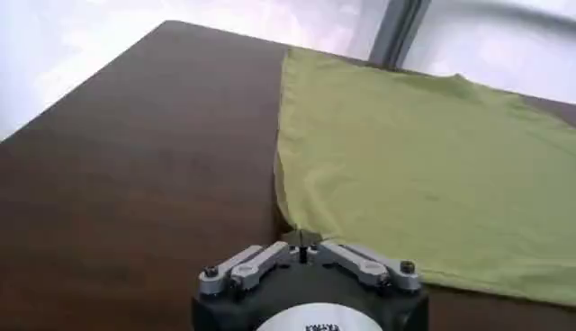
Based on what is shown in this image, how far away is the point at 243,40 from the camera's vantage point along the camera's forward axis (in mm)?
604

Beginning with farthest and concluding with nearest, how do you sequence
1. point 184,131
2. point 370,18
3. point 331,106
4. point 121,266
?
point 370,18 → point 331,106 → point 184,131 → point 121,266

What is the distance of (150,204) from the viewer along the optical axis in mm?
253

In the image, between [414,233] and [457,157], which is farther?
[457,157]

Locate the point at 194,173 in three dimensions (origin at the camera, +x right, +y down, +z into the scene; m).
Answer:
(-0.089, 0.007, 0.291)

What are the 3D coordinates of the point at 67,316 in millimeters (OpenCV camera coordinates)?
(-132, 91, 179)

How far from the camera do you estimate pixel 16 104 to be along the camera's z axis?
91.1 centimetres

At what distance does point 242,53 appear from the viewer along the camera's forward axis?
54.9cm

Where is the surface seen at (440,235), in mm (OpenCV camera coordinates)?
(149, 67, 285)

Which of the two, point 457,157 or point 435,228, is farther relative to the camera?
point 457,157

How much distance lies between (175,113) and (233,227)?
18.7 cm

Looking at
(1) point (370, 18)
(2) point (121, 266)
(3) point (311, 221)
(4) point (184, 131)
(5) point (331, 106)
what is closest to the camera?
(2) point (121, 266)

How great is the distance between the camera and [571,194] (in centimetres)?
37.8

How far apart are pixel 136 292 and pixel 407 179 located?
291 mm

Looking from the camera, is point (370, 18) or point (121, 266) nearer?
point (121, 266)

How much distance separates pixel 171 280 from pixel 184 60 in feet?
1.259

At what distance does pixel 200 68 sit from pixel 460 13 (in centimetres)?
70.1

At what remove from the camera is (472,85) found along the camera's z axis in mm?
610

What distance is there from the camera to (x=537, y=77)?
2.841 ft

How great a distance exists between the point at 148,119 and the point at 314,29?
22.80 inches

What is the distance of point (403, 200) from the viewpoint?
31.6 centimetres

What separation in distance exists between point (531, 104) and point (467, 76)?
0.281 meters

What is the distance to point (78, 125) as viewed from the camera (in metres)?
0.317
